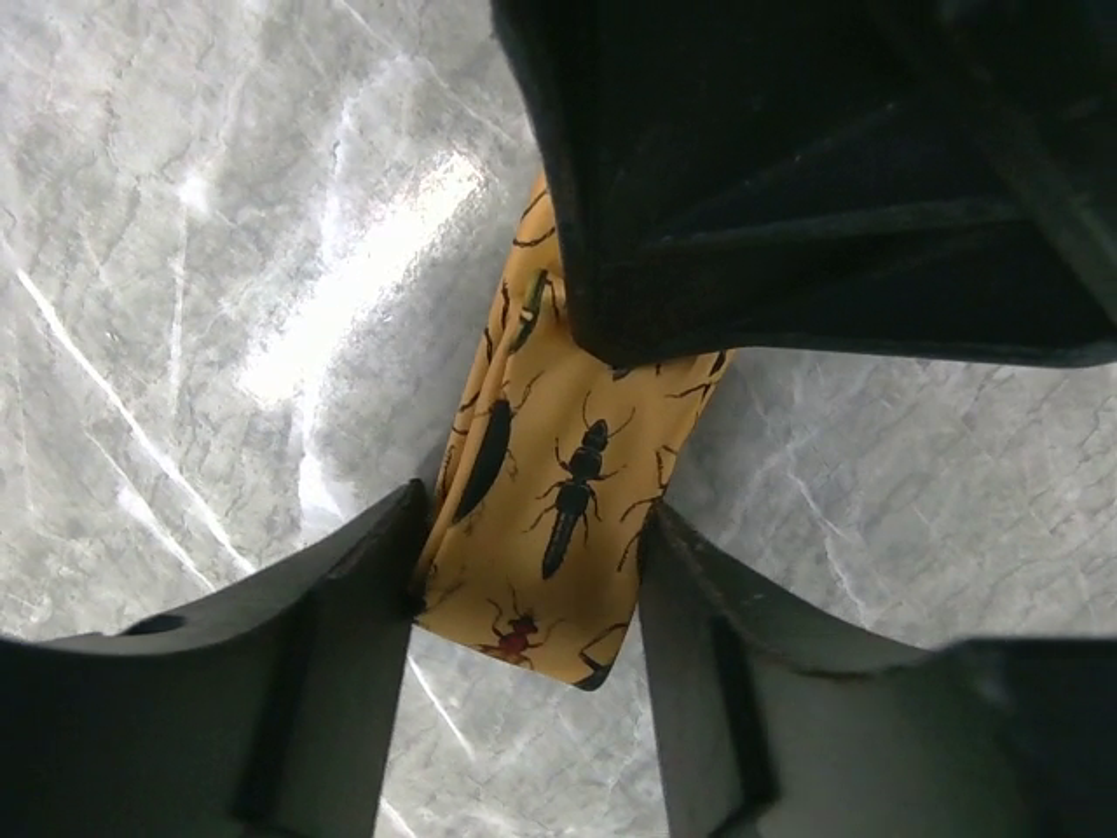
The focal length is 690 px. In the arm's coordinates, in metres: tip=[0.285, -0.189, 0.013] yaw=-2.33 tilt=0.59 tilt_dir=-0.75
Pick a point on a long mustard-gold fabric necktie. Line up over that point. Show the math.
Long mustard-gold fabric necktie: at (564, 444)
Where the gripper would land: (529, 504)
Offset right in the image ≈ 0.008 m
Offset up in the image ≈ 0.021 m
Image right, in the arm's axes = (cos(yaw), sin(yaw)) = (cos(-2.33), sin(-2.33)) = (-0.688, -0.725)
Image up, in the arm's axes = (-sin(yaw), cos(yaw)) = (0.725, -0.688)
Move = offset right × image right + offset up × image up = 0.008 × (-0.688, -0.725) + 0.021 × (0.725, -0.688) = (0.010, -0.020) m
Goal = tip + move = (0.285, -0.189) + (0.010, -0.020) = (0.295, -0.209) m
Distance to move = √(0.010² + (-0.020)²) = 0.022 m
Lined up before the move (within 0.02 m)? 0.022 ≥ 0.02, so no
